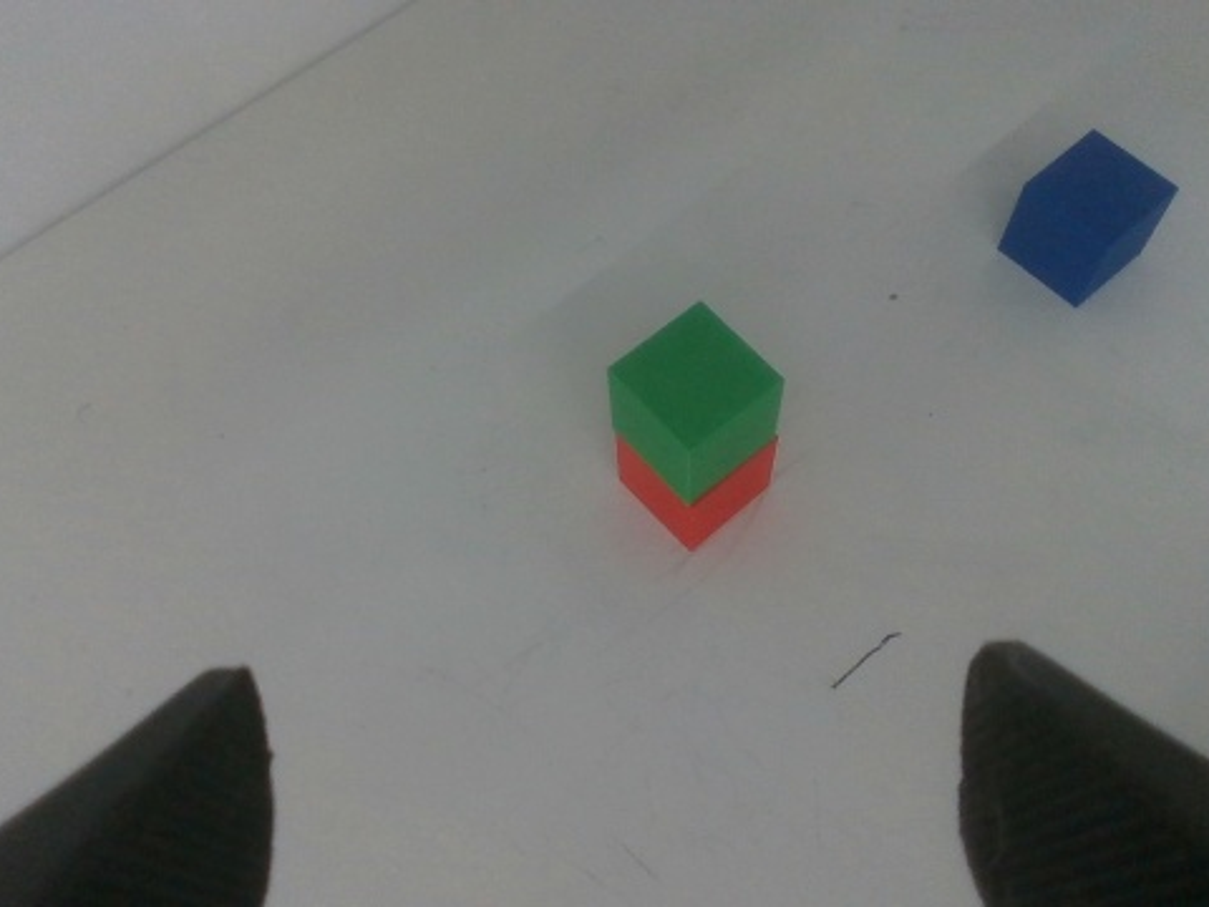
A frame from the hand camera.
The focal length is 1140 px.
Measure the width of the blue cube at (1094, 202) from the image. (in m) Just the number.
0.06
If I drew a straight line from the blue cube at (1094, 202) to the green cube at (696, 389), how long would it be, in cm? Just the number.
22
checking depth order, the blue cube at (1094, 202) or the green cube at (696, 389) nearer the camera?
green cube
